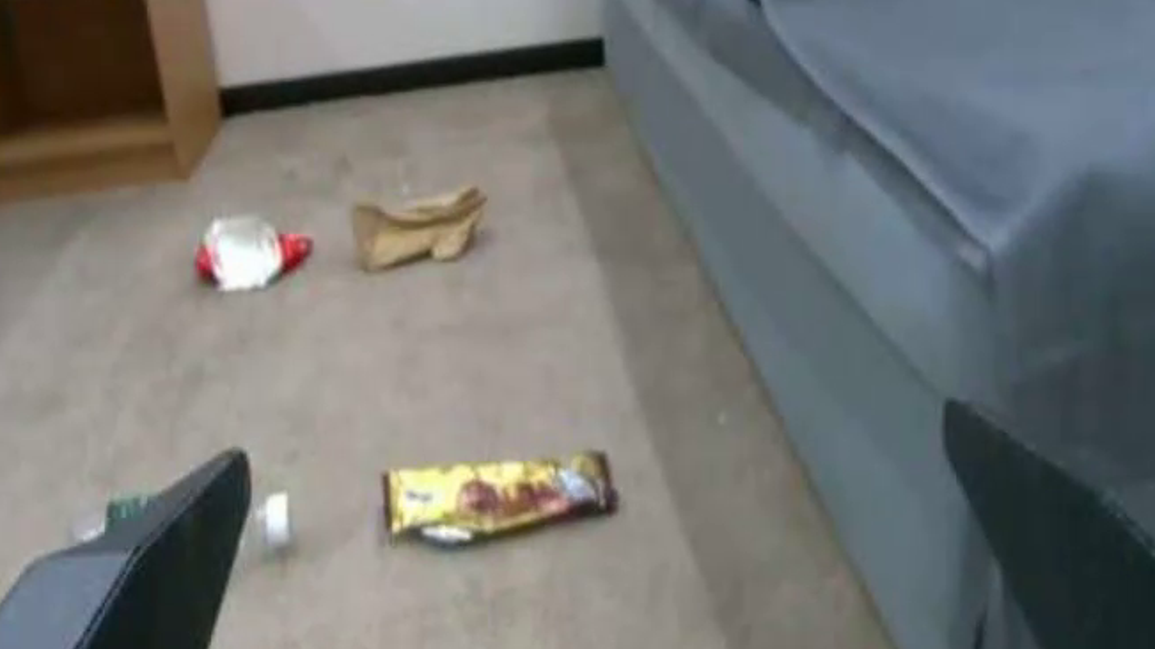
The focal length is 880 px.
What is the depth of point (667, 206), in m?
1.274
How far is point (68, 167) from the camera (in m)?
1.550
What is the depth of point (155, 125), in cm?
157.4
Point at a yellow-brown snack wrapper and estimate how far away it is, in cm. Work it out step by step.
Position in the image: (456, 506)
Edges: (386, 511), (614, 491)
Size in pixels = sqrt((614 - 386)**2 + (511 - 491)**2) = 229 px
Real size ~ 20.0 cm
Depth = focal length * real size / size in pixels = 880 * 20.0 / 229 = 76.9 cm
